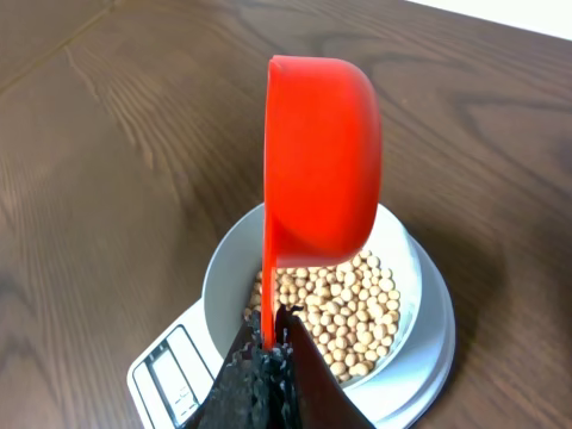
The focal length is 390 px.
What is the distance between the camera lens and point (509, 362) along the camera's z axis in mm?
234

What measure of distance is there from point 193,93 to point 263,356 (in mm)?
470

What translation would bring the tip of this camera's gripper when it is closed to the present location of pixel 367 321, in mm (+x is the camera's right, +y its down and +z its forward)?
(52, 26, 129)

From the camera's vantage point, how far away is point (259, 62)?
0.484 meters

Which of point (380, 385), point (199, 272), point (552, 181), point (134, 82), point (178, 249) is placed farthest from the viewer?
point (134, 82)

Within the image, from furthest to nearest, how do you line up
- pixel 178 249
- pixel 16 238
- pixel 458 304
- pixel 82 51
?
pixel 82 51, pixel 16 238, pixel 178 249, pixel 458 304

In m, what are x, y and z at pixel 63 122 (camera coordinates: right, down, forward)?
(-0.340, -0.141, 0.566)

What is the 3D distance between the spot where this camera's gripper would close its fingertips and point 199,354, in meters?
0.196

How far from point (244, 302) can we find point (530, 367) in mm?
171

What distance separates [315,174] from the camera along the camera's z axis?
0.089m

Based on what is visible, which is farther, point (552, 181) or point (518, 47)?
point (518, 47)

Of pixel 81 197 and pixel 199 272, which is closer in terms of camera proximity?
pixel 199 272

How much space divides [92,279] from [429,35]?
0.428 m

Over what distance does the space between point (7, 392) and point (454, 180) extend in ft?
1.394

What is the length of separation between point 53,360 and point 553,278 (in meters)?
0.397

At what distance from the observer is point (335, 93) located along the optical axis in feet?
0.306

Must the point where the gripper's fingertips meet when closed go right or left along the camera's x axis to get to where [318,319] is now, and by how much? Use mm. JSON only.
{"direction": "right", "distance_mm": 25}

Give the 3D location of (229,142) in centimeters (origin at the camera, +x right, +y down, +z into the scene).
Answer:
(-6.2, -7.9, 41.8)

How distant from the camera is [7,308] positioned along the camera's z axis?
1.270ft

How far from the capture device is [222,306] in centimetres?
23.0

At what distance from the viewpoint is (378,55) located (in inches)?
16.54

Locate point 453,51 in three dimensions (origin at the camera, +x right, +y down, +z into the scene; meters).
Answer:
(0.164, -0.160, 0.388)

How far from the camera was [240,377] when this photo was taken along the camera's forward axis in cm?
7.0

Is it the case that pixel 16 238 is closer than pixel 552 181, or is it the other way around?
pixel 552 181

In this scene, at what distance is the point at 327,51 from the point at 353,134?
15.76 inches

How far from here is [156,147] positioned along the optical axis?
0.457 m

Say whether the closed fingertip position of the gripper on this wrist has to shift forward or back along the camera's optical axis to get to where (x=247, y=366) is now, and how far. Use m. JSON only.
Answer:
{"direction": "back", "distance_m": 0.020}
